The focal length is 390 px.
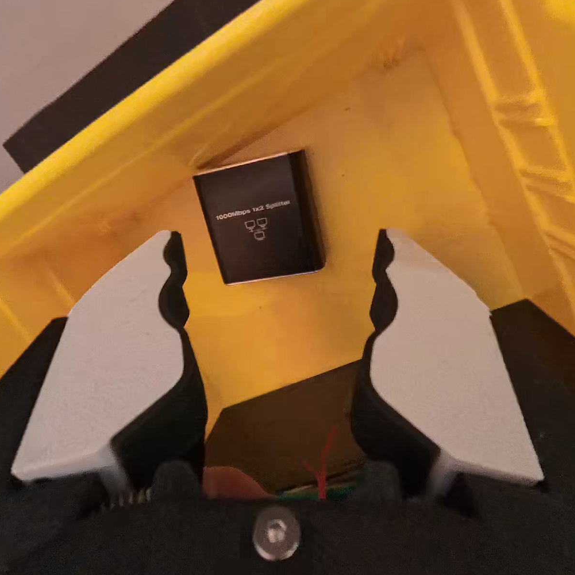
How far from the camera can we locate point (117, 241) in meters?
0.220

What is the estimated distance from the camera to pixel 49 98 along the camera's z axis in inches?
7.78

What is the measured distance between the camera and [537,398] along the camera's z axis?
7.2 centimetres

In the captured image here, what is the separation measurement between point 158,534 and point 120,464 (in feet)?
0.055

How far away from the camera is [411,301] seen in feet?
0.308

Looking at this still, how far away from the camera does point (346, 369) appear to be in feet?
0.720

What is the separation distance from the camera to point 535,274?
0.543ft

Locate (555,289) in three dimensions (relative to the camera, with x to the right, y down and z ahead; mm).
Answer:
(104, 0, 153)

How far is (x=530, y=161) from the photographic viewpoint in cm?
12.2

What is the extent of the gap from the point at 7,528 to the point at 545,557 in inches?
2.81

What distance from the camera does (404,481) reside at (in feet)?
0.233

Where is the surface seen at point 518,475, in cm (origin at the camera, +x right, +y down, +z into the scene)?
(3.5, 2.8, 6.1)

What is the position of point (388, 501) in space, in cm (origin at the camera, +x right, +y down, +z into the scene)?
(1.4, 2.9, 5.5)

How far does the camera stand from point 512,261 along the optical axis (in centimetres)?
18.5
